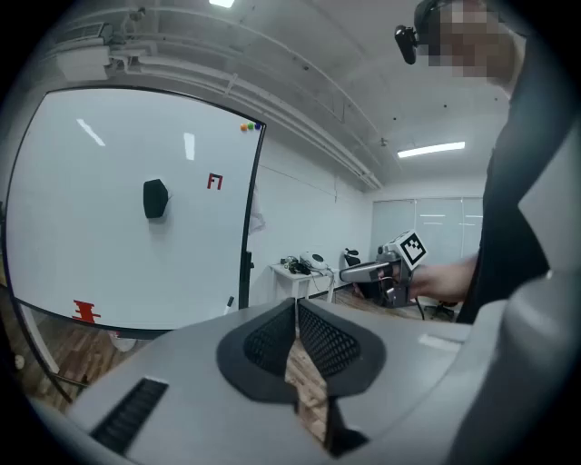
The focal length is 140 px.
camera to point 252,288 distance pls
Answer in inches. About 71.8in from the camera.
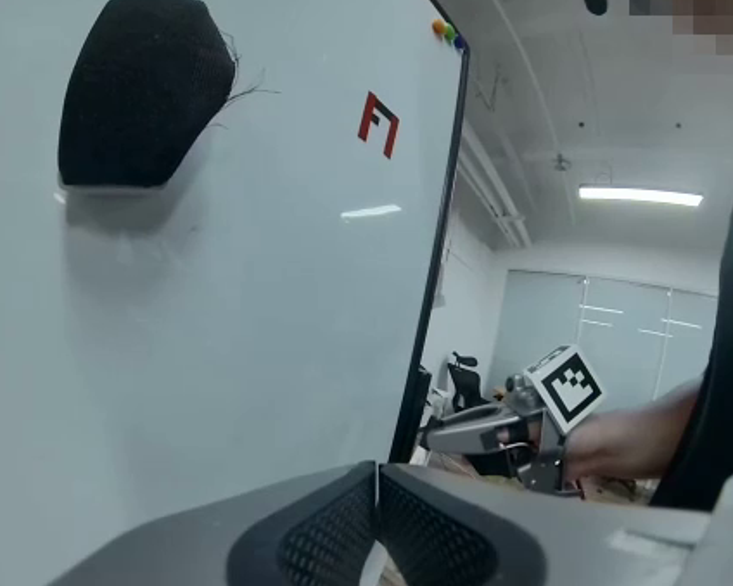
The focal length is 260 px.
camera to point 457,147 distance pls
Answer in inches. About 14.4in from the camera.
